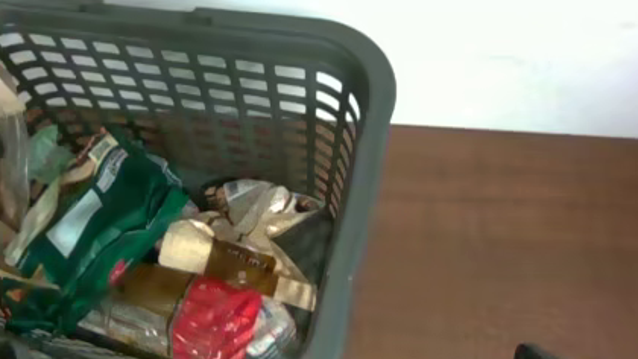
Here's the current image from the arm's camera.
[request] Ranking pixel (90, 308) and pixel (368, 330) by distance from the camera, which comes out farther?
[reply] Pixel (368, 330) sits farther back.
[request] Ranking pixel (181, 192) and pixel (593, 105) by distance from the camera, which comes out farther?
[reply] Pixel (593, 105) sits farther back.
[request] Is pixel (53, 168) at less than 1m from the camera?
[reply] yep
